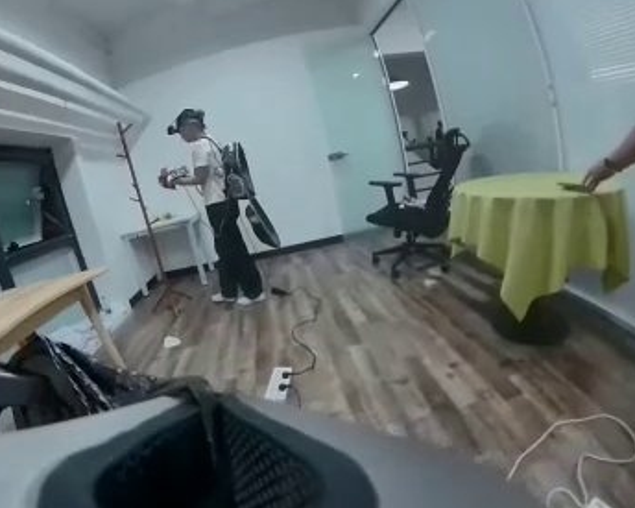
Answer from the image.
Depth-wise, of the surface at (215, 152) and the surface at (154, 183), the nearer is the surface at (215, 152).
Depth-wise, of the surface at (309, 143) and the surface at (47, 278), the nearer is the surface at (47, 278).
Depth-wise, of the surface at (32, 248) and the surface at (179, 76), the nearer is the surface at (32, 248).
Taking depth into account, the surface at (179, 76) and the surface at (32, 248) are 2.55 m apart.
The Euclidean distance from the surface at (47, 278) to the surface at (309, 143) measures 3.07 m.
